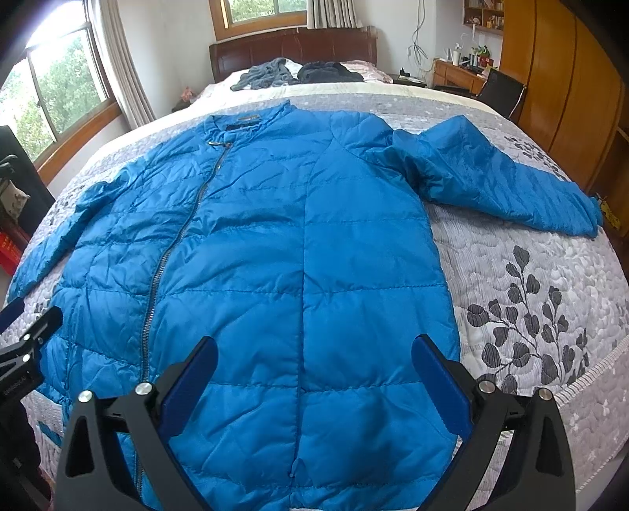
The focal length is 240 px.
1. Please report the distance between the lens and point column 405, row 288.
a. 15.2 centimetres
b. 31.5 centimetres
a
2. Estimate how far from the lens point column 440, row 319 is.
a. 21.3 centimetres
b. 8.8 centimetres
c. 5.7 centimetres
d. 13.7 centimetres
d
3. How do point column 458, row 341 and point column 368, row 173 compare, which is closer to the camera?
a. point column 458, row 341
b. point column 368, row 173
a
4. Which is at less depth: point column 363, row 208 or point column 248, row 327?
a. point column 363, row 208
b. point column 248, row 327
b
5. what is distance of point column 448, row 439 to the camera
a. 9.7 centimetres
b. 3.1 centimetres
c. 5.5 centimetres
a
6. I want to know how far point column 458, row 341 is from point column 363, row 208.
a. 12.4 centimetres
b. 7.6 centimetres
a
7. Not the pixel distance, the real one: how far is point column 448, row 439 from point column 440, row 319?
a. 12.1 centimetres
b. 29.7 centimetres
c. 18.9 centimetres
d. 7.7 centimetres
d
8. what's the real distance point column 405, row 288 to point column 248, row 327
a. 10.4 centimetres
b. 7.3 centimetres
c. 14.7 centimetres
a
